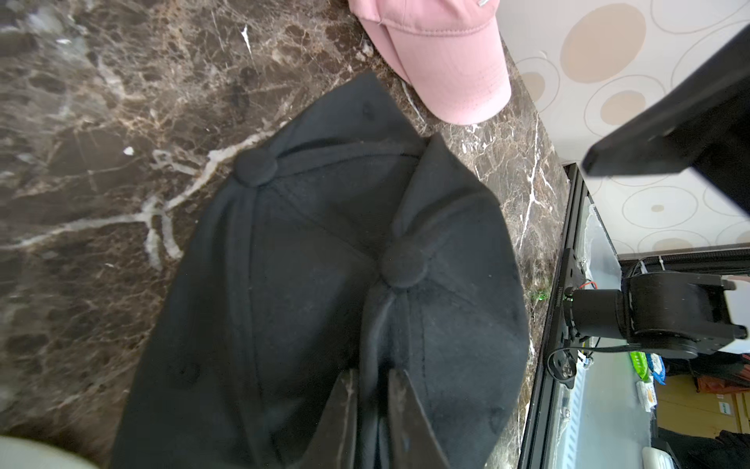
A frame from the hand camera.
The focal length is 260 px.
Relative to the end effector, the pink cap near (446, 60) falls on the right.
